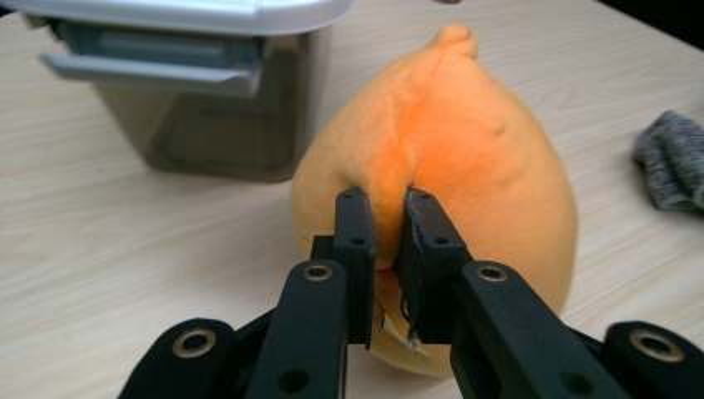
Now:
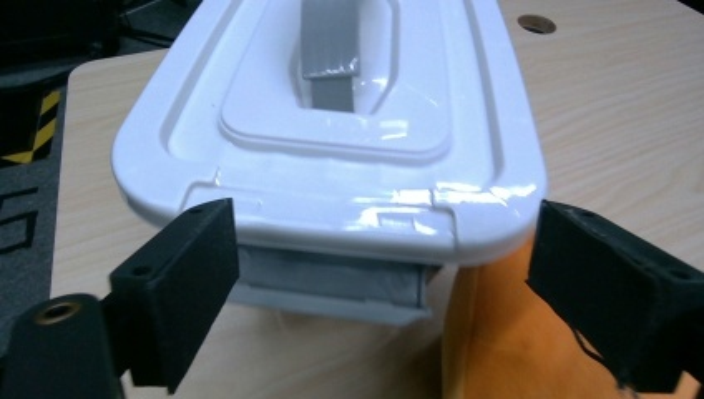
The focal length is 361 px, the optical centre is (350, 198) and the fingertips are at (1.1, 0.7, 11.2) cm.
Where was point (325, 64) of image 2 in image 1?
out of view
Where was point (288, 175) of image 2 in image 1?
out of view
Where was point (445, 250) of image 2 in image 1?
[248, 15]
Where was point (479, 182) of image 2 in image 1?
out of view
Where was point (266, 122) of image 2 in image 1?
out of view
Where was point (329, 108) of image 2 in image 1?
out of view
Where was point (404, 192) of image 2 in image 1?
out of view
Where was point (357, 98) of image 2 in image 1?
out of view
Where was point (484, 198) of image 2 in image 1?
out of view
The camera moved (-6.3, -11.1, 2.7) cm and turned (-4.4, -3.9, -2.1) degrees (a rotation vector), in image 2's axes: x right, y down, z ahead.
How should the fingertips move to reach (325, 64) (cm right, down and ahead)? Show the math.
Same point in image 1: out of view, so can't triangulate
Depth ≈ 15.2 cm
Right of the camera = (x − centre x) × depth ÷ focal length = (325 − 350) × 15.2 ÷ 361 = -1.1 cm
Down from the camera = (y − centre y) × depth ÷ focal length = (64 − 198) × 15.2 ÷ 361 = -5.6 cm
From the fingertips = (right, down, depth) − fingertips = (-1.1, -5.6, 15.2) − (1.1, 0.7, 11.2) = (-2.2, -6.3, 4.0) cm
Between the fingers? no
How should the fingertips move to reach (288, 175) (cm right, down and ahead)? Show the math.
Same point in image 1: out of view, so can't triangulate
Depth ≈ 13.7 cm
Right of the camera = (x − centre x) × depth ÷ focal length = (288 − 350) × 13.7 ÷ 361 = -2.4 cm
Down from the camera = (y − centre y) × depth ÷ focal length = (175 − 198) × 13.7 ÷ 361 = -0.9 cm
From the fingertips = (right, down, depth) − fingertips = (-2.4, -0.9, 13.7) − (1.1, 0.7, 11.2) = (-3.5, -1.6, 2.5) cm
Between the fingers? no
